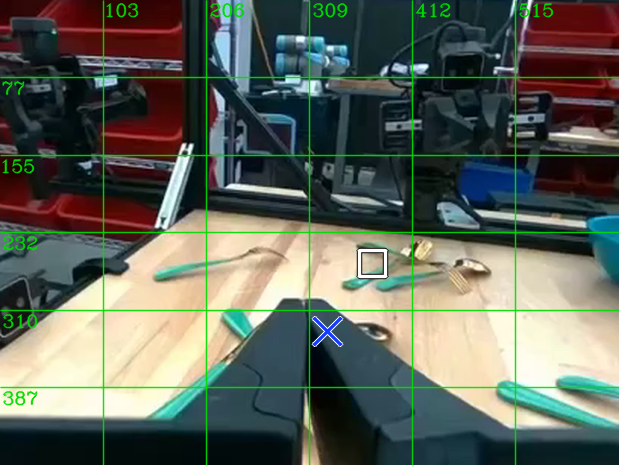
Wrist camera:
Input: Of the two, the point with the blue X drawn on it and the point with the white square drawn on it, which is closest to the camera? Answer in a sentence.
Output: That's the point with the blue X drawn on it.
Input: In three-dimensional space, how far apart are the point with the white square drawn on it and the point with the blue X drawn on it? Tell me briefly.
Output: 55.6 centimeters or so.
